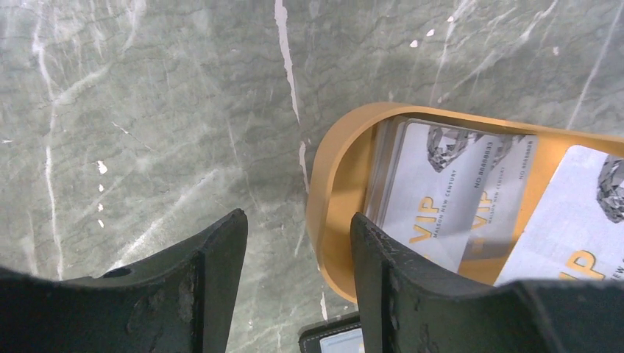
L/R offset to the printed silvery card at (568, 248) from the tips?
4.1 in to the right
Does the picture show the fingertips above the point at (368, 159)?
No
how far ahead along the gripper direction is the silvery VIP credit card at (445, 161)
1.1 in
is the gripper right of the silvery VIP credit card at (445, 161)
No
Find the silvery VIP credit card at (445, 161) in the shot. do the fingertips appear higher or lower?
Lower
